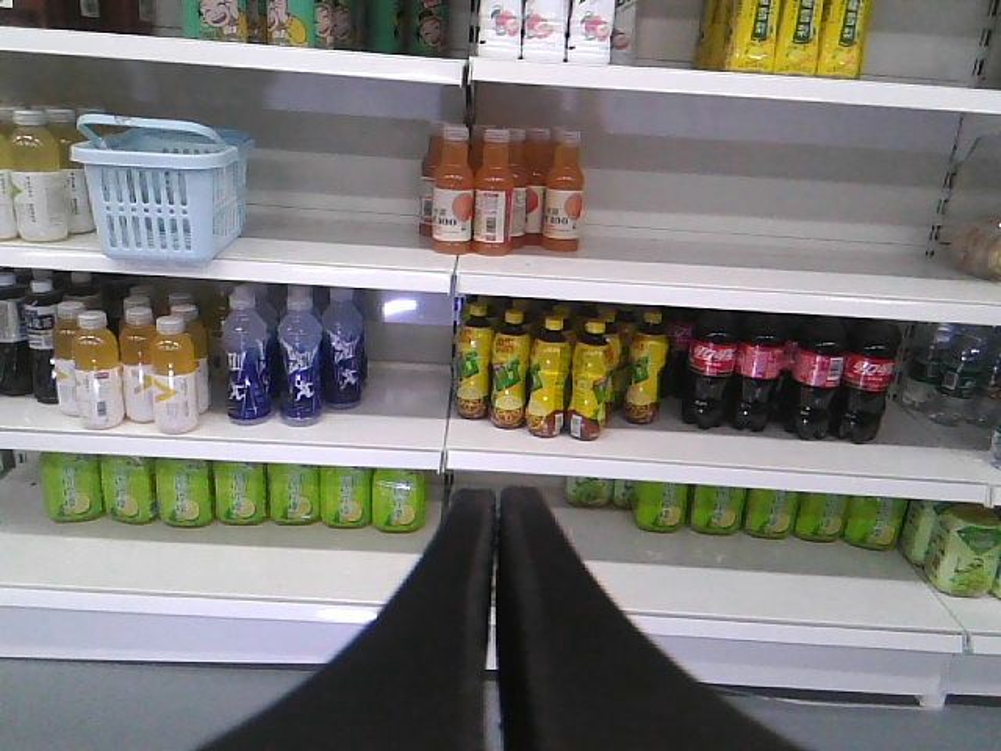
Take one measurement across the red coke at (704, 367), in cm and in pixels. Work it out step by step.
Real size ≈ 7.7 cm
Endpoints: (687, 365), (731, 372)
Size in pixels = √((731 − 687)² + (372 − 365)²) = 45 px
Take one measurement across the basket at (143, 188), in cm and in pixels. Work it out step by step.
Real size ≈ 22.6 cm
Endpoints: (88, 184), (244, 197)
Size in pixels = √((244 − 88)² + (197 − 184)²) = 157 px
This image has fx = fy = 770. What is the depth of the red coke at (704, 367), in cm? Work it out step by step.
Depth = focal length × real size ÷ size in pixels = 770 × 7.7 ÷ 45 = 131.8 cm
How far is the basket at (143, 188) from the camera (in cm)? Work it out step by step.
Depth = focal length × real size ÷ size in pixels = 770 × 22.6 ÷ 157 = 110.8 cm
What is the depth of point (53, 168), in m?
1.128
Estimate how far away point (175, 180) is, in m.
1.039
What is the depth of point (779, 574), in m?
1.227
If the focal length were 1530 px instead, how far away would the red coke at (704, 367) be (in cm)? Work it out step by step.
Depth = focal length × real size ÷ size in pixels = 1530 × 7.7 ÷ 45 = 261.8 cm
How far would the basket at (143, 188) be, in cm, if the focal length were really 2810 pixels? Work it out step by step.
Depth = focal length × real size ÷ size in pixels = 2810 × 22.6 ÷ 157 = 404.5 cm
